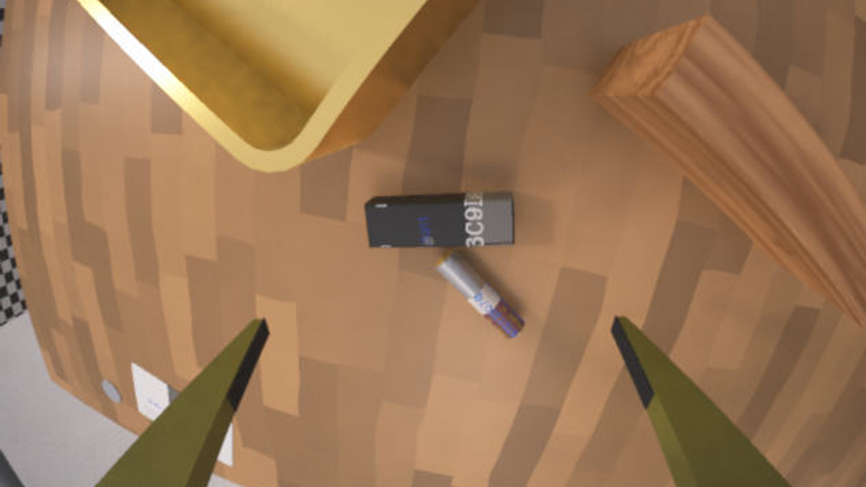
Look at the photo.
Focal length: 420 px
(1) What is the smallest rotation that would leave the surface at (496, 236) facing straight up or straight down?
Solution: approx. 2 deg
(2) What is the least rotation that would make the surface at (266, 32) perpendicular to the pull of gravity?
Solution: approx. 0 deg
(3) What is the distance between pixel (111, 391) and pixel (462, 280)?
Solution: approx. 0.295 m
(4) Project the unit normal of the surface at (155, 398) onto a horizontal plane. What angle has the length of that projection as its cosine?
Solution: approx. 90 deg
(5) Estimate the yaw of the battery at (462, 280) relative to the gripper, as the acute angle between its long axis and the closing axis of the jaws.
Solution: approx. 47 deg
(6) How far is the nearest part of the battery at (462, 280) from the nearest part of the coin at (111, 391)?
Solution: approx. 0.277 m
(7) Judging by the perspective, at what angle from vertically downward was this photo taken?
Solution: approx. 21 deg
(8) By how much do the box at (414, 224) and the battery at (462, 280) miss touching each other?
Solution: approx. 0.005 m
